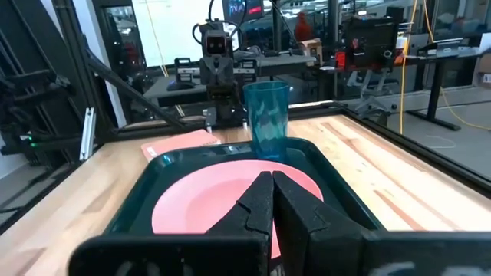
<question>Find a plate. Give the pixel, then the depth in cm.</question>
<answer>column 201, row 201, 40.8 centimeters</answer>
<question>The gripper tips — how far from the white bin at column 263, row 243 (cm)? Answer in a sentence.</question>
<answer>I can't answer that: there isn't a white bin in the photo.</answer>
